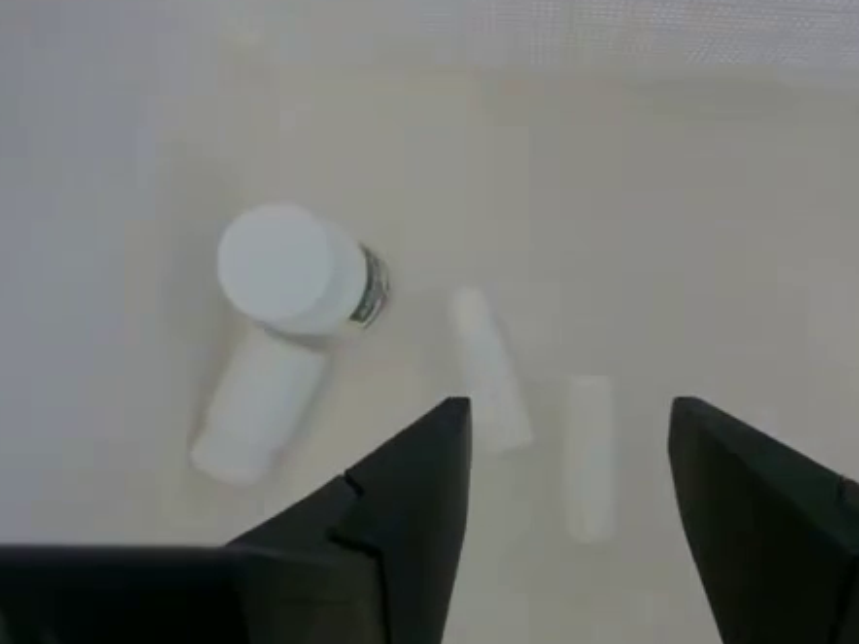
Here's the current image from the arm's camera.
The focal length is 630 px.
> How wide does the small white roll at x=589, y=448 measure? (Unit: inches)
Somewhere near 1.0 in.
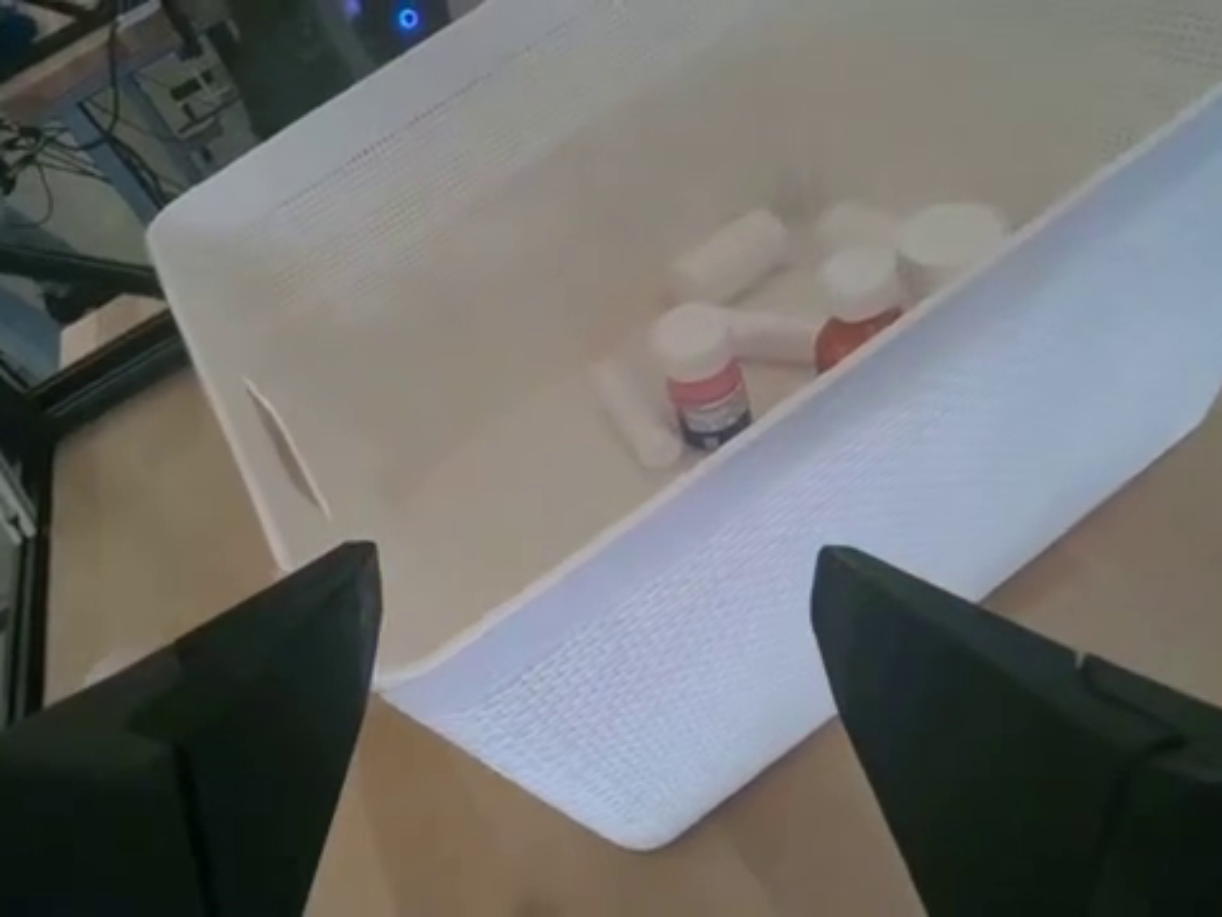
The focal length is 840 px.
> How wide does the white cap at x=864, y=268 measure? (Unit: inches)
Somewhere near 1.2 in.
